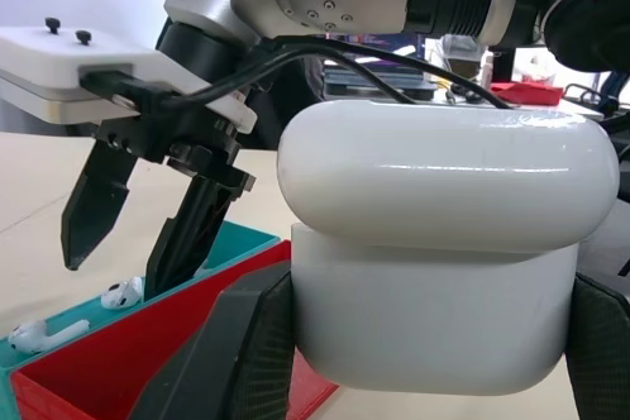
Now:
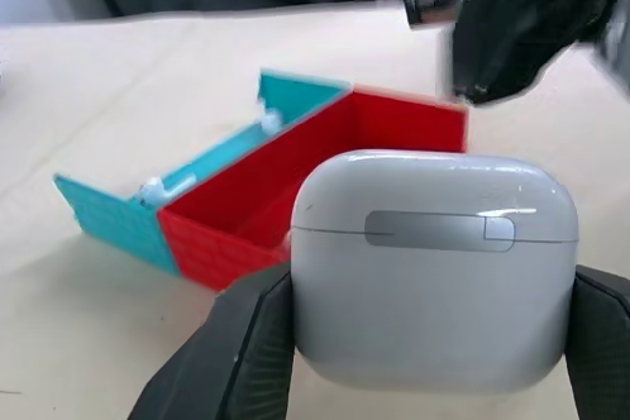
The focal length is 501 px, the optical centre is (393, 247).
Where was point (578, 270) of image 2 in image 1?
on the gripper
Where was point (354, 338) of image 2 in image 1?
moved
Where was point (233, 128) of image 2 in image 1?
hidden
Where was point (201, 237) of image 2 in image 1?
[57, 411]
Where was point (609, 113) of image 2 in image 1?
hidden
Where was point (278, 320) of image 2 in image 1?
on the gripper
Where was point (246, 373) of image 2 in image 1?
on the gripper
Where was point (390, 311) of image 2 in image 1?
moved
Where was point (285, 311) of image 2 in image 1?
on the gripper
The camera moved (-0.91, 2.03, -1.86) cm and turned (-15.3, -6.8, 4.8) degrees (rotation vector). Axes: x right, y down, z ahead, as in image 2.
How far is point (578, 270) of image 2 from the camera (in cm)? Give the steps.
Match in image 1: it moves with the camera, so can't triangulate
Depth ≈ 9.8 cm
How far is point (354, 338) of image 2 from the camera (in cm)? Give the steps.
Match in image 1: it moved, so can't triangulate
Depth ≈ 9.1 cm
